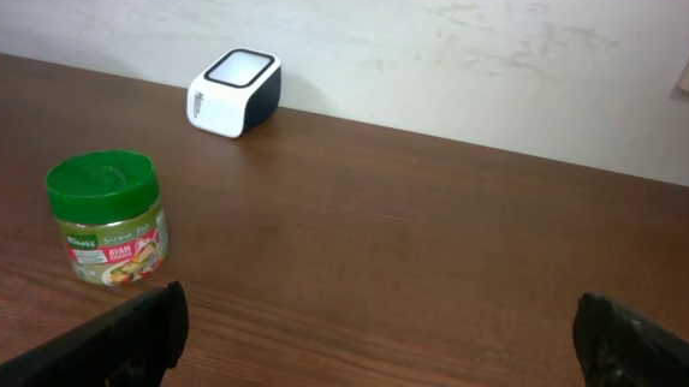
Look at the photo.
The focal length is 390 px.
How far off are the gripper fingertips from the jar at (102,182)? Distance from the claw tips to the jar is estimated at 255 mm.
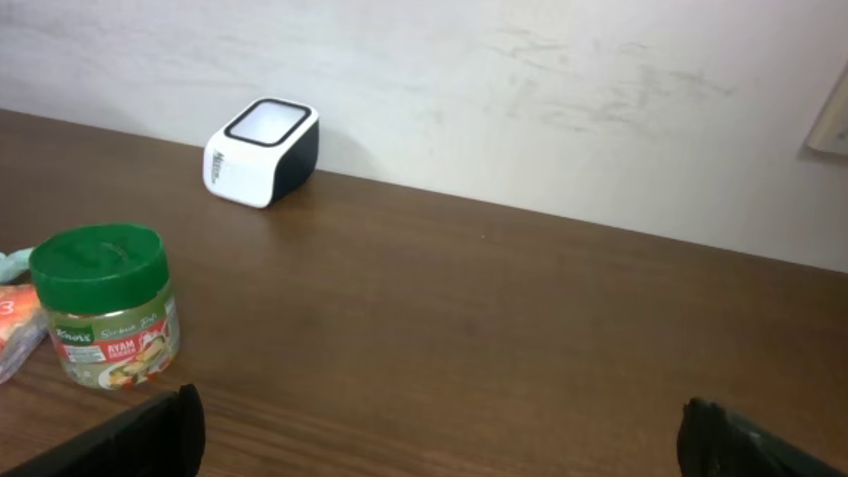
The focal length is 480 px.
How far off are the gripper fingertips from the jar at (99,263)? Distance from the claw tips to the jar is estimated at 254 mm.
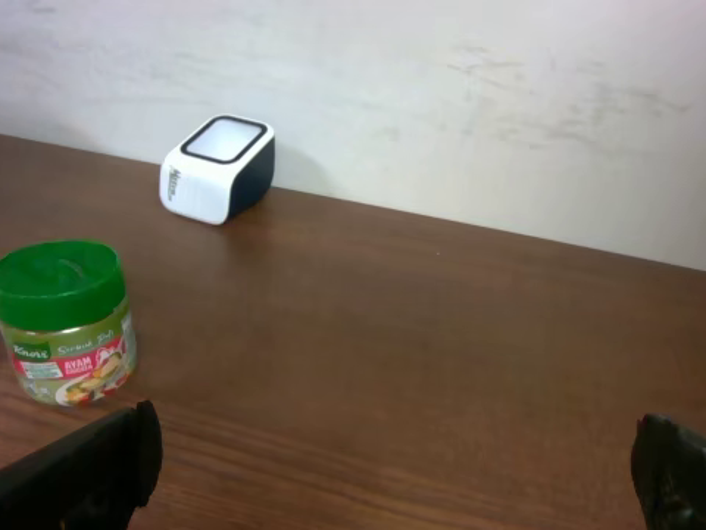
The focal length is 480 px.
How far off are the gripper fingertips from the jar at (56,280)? Distance from the claw tips to the jar is estimated at 254 mm.
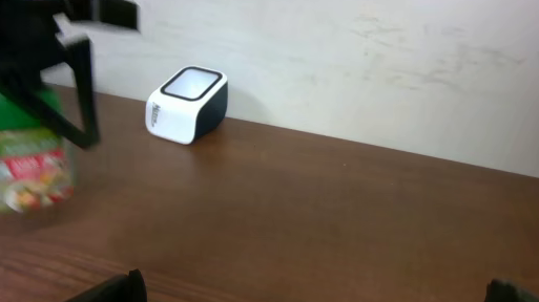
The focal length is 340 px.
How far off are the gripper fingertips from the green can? Distance from the claw tips to the green can is estimated at 266 mm.
